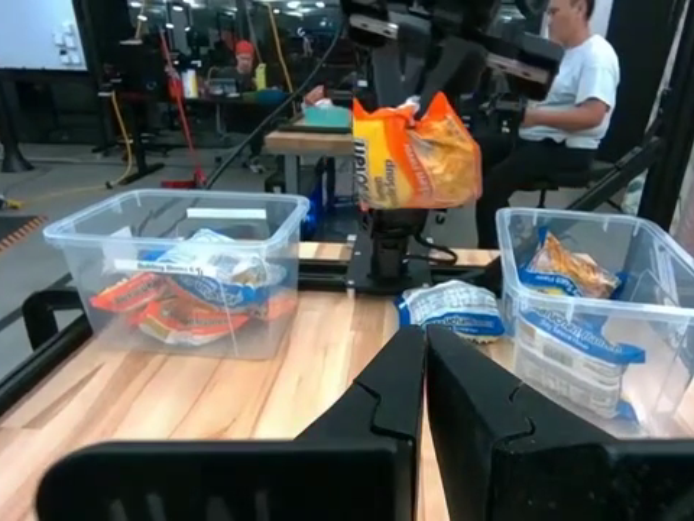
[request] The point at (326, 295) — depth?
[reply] 26.9 inches
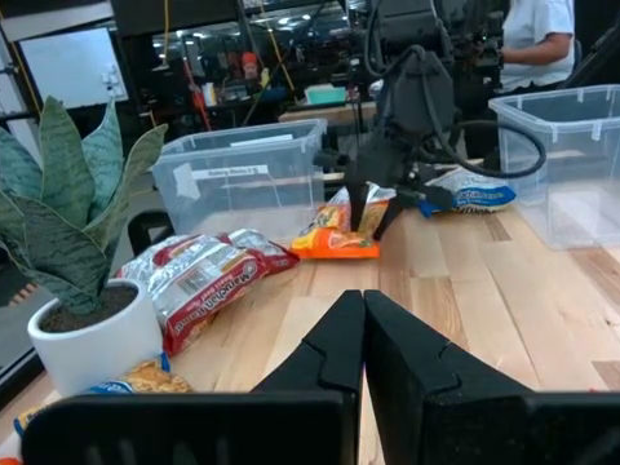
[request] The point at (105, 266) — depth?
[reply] 12.5 inches
